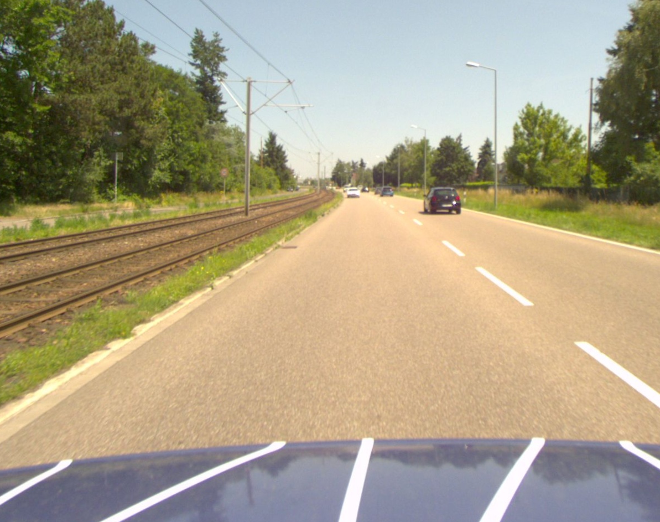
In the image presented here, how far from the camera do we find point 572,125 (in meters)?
50.5

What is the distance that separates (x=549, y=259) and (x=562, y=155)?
45.7m

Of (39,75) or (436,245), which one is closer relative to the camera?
(436,245)

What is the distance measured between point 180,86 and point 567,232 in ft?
123

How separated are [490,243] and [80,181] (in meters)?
26.3

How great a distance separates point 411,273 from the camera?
9.67 meters

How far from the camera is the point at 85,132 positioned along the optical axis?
3170cm

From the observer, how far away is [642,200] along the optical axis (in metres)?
31.7

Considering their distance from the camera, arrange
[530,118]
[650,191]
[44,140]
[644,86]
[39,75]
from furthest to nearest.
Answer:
[530,118], [650,191], [44,140], [39,75], [644,86]

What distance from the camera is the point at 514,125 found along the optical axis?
56.9m

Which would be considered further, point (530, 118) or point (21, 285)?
point (530, 118)

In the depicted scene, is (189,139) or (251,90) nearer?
(251,90)

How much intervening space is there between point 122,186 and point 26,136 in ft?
27.0

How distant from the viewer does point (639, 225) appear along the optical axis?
684 inches

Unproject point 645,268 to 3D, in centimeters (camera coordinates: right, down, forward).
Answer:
(623, 14, 955)

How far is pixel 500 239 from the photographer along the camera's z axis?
14826 millimetres

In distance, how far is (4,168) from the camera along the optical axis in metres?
27.3

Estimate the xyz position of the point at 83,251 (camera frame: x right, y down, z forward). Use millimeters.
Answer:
(-6154, -320, 13392)

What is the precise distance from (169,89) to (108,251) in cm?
3418

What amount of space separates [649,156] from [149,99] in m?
35.4

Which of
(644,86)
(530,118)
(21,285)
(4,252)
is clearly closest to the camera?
(21,285)

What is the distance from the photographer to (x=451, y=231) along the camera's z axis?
58.1ft

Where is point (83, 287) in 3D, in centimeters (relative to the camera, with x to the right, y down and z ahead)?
(-427, 40, 940)
